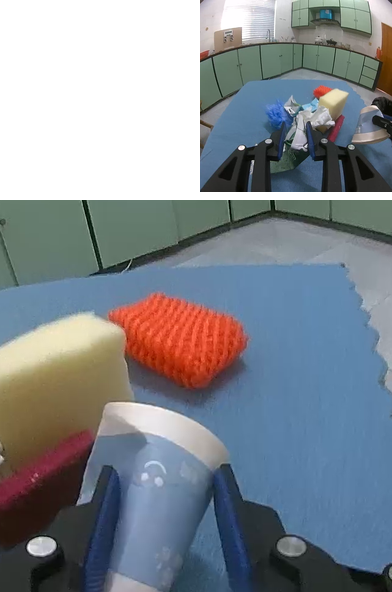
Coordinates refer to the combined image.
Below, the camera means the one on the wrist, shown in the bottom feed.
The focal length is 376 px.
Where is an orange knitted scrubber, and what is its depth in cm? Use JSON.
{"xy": [179, 341], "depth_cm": 26.8}
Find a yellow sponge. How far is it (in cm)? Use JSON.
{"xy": [50, 383], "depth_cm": 18.6}
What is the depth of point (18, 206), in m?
1.381
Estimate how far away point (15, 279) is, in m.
1.531
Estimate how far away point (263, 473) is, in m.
0.210
